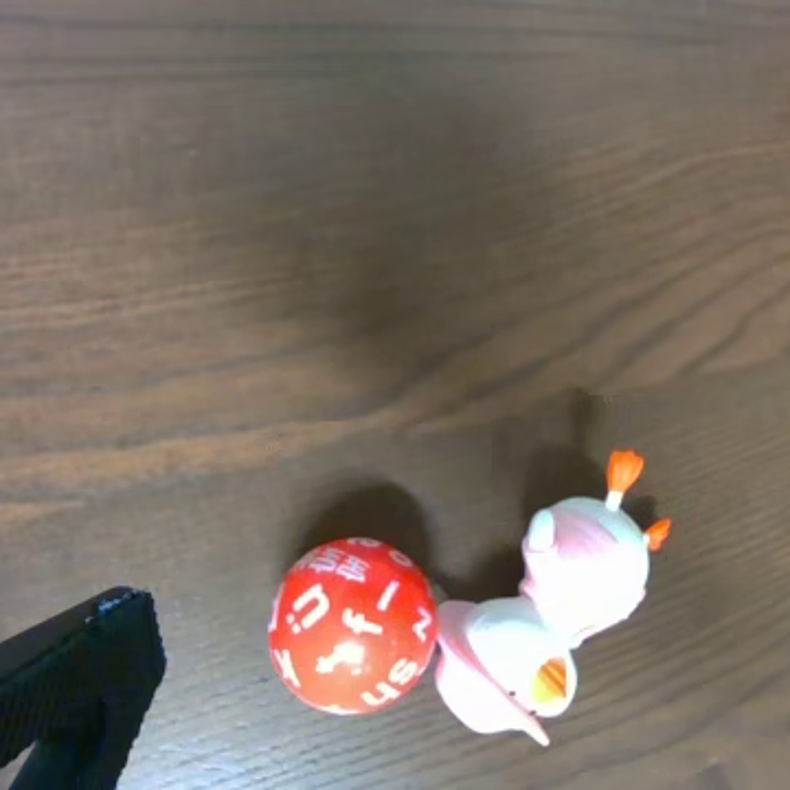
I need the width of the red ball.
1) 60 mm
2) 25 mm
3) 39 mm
1

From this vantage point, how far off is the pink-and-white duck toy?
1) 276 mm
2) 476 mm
1

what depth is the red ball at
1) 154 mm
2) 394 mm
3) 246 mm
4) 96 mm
3

